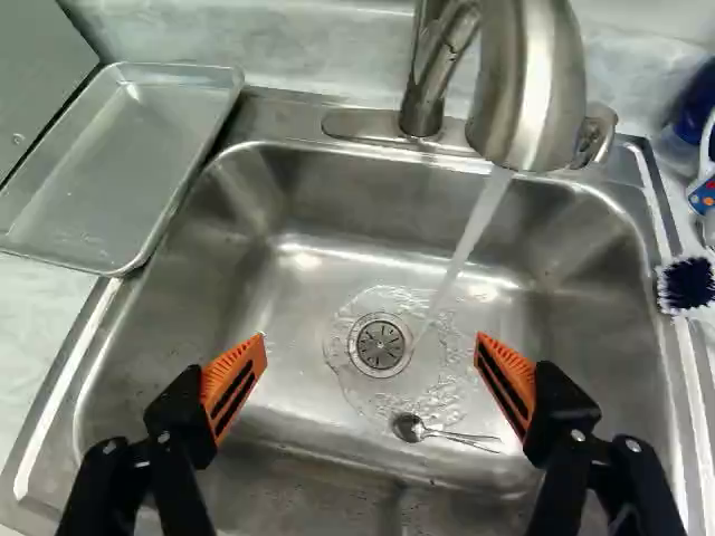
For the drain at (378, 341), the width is 10.3 cm.
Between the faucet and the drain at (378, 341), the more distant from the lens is the drain.
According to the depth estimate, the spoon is 40.8 cm from the camera.
